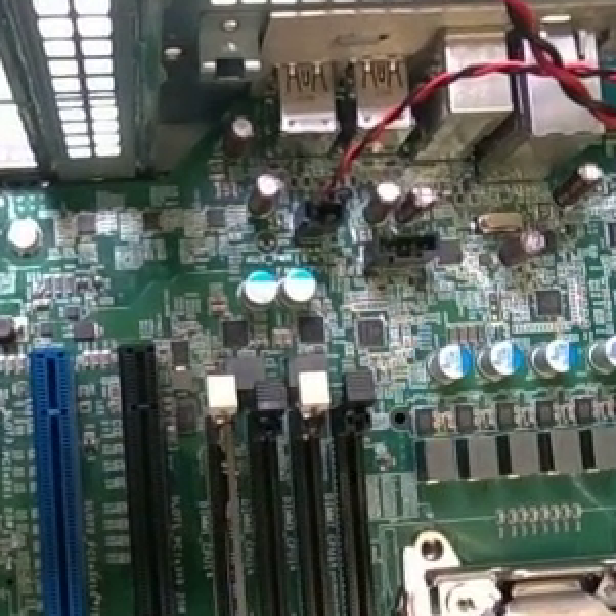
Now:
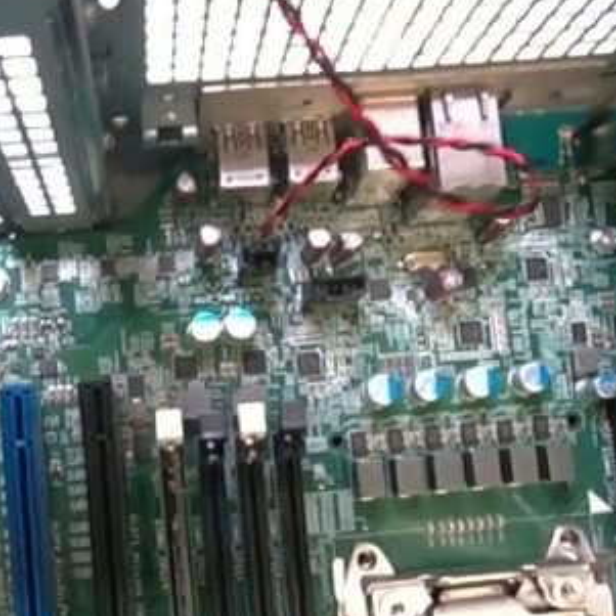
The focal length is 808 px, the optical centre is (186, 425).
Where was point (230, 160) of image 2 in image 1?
[292, 102]
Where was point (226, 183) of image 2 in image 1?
[288, 127]
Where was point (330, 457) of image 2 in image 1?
[393, 436]
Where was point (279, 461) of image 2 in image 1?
[338, 438]
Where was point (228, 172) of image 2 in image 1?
[290, 115]
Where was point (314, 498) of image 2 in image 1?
[375, 480]
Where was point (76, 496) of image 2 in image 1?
[112, 472]
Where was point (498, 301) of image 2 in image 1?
[578, 269]
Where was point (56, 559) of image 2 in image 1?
[89, 543]
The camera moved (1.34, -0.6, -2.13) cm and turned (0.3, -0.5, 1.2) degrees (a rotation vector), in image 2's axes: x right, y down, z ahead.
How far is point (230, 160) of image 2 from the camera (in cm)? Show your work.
Match in image 1: (292, 102)
Lens distortion: small
Without the rotation = (292, 102) rotated by (-0.3, 0.5, -1.2) degrees = (292, 104)
Shift in x = 292 − 230 = 62 px
Pixels from centre = 292 − 186 = 106 px
Depth = (focal length × move right − pixels from centre × move ahead) / shift = (808 × 1.34 − 106 × (-2.13)) / 62 = (1082.72 − (-225.78)) / 62 = 1308.5 / 62 = 21.1 cm
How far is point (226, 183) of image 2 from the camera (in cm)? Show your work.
Match in image 1: (288, 127)
Lens distortion: small
Without the rotation = (288, 127) rotated by (-0.3, 0.5, -1.2) degrees = (289, 129)
Shift in x = 289 − 226 = 63 px
Pixels from centre = 289 − 186 = 103 px
Depth = (focal length × move right − pixels from centre × move ahead) / shift = (808 × 1.34 − 103 × (-2.13)) / 63 = (1082.72 − (-219.39)) / 63 = 1302.11 / 63 = 20.7 cm
